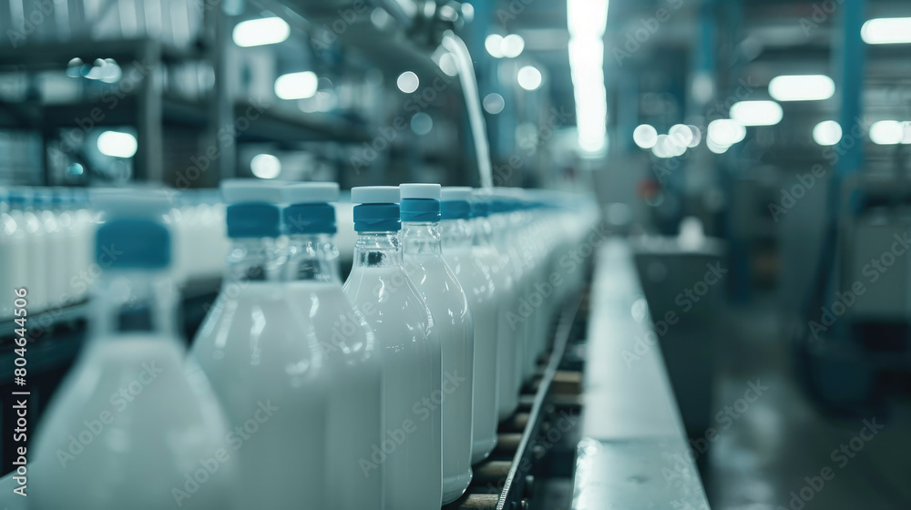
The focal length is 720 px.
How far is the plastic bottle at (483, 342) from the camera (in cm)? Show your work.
Edge pixels: (454, 187), (490, 453)
Physical size ≈ 32.9 cm
Size in the image = √((490 − 454)² + (453 − 187)²) = 268 px
Distance from the camera = focal length × physical size ÷ size in the image = 720 × 32.9 ÷ 268 = 88.4 cm
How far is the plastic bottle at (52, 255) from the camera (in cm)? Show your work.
Edge pixels: (49, 190), (60, 306)
Physical size ≈ 34.0 cm
Size in the image = √((60 − 49)² + (306 − 190)²) = 117 px
Distance from the camera = focal length × physical size ÷ size in the image = 720 × 34.0 ÷ 117 = 209.2 cm
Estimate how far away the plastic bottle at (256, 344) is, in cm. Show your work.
Edge pixels: (225, 181), (302, 509)
Physical size ≈ 22.2 cm
Size in the image = √((302 − 225)² + (509 − 181)²) = 337 px
Distance from the camera = focal length × physical size ÷ size in the image = 720 × 22.2 ÷ 337 = 47.4 cm
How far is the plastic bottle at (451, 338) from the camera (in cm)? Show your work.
Edge pixels: (417, 183), (467, 488)
Physical size ≈ 32.2 cm
Size in the image = √((467 − 417)² + (488 − 183)²) = 309 px
Distance from the camera = focal length × physical size ÷ size in the image = 720 × 32.2 ÷ 309 = 75.0 cm
